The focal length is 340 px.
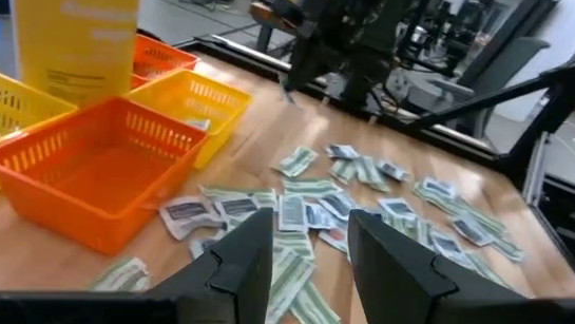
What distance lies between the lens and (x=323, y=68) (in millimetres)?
485

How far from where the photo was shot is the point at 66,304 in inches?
1.31

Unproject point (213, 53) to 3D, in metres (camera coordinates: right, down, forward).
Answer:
(-0.171, -0.251, 0.792)

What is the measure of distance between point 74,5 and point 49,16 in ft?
0.08

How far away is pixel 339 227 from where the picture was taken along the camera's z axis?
39.4 cm

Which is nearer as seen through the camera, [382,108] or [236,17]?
[382,108]

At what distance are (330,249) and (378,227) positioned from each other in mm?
281

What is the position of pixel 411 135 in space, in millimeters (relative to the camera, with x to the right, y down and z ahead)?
(275, -58, 762)

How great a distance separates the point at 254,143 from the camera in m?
0.51

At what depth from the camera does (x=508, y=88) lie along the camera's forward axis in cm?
67.8

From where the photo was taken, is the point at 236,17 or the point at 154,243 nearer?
the point at 154,243

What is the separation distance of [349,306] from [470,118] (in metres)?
2.06

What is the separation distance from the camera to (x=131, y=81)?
388 mm

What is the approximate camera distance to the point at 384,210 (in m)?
0.46

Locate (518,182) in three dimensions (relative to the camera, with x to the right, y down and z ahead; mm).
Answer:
(483, 42, 715)

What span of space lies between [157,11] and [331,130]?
174.44 inches

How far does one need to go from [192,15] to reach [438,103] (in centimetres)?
366.3

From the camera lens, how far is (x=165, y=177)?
0.28 m

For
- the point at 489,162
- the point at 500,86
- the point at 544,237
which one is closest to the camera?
the point at 544,237

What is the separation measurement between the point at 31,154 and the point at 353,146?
0.47m

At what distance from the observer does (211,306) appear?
0.148 ft

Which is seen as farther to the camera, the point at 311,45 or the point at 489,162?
the point at 489,162

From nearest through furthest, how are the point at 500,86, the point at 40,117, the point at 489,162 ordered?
1. the point at 40,117
2. the point at 489,162
3. the point at 500,86
